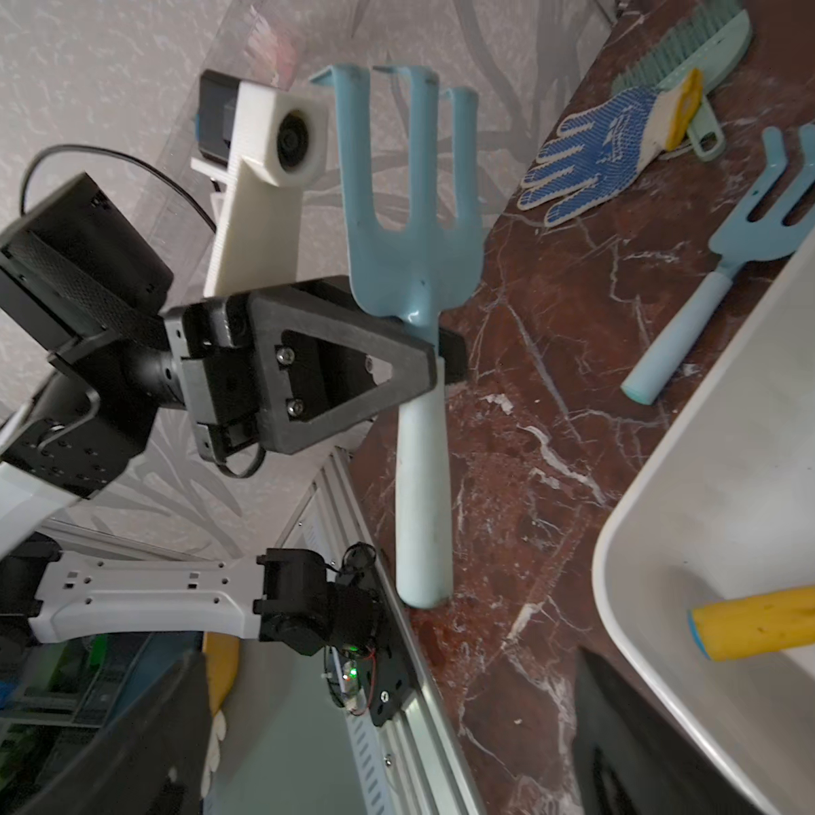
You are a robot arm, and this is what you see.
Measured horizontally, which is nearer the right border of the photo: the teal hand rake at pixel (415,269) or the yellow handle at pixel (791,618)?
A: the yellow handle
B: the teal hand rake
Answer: A
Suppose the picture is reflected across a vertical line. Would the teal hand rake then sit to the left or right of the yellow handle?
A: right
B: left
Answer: A
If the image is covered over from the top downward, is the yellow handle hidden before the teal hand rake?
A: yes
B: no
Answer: B
